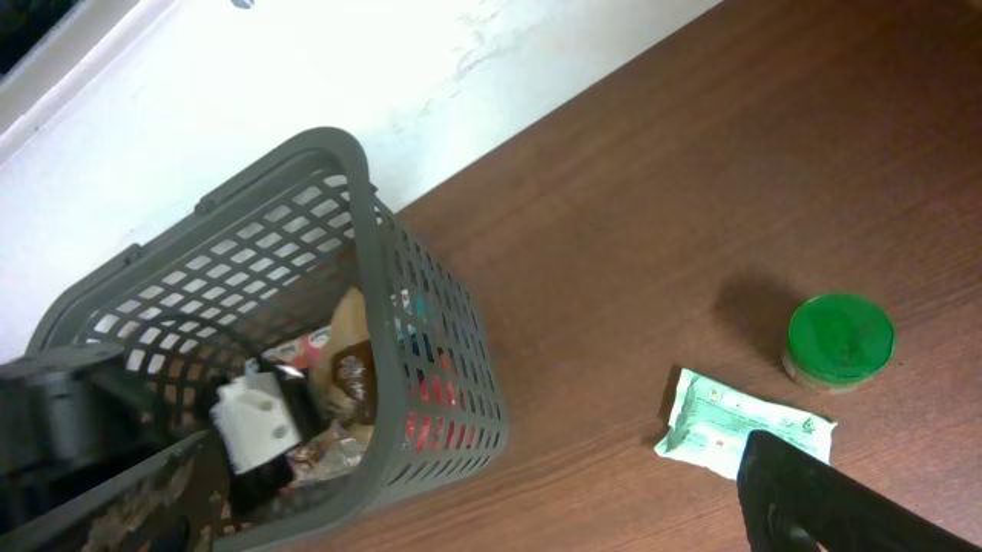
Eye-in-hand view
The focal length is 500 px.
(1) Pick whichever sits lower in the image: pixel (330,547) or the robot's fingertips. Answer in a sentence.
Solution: In the image, pixel (330,547) appears lower than the robot's fingertips.
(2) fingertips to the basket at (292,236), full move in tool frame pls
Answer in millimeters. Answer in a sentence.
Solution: Move the gripper 196 millimeters left, 100 millimeters down and 391 millimeters forward.
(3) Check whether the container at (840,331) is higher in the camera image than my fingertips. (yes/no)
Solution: Yes.
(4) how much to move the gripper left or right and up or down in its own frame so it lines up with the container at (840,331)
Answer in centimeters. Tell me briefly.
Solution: Move the gripper 26.1 centimeters right and 12.0 centimeters down.
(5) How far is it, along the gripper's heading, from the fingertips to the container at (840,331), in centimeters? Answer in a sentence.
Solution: For the fingertips to be even with the container at (840,331), the arm must advance 24.6 centimeters.
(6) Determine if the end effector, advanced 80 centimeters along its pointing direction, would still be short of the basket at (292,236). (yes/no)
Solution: No.
